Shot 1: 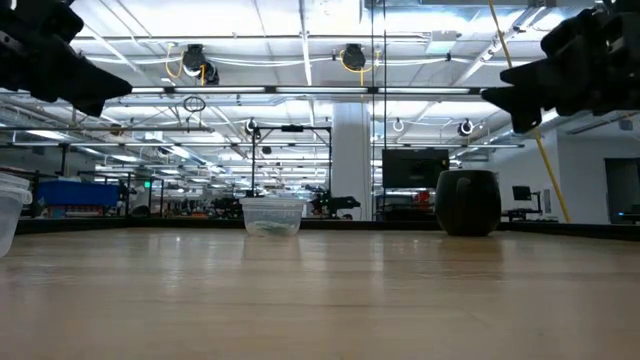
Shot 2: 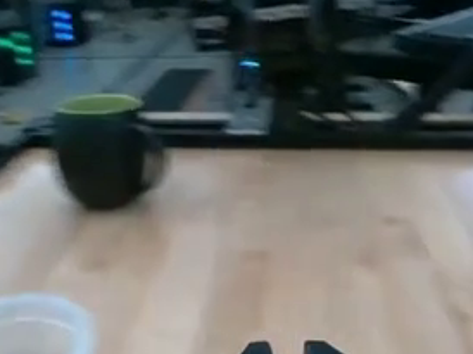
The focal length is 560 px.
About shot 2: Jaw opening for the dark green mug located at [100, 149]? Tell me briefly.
The dark green mug located at [100, 149] has a width of 10 centimetres.
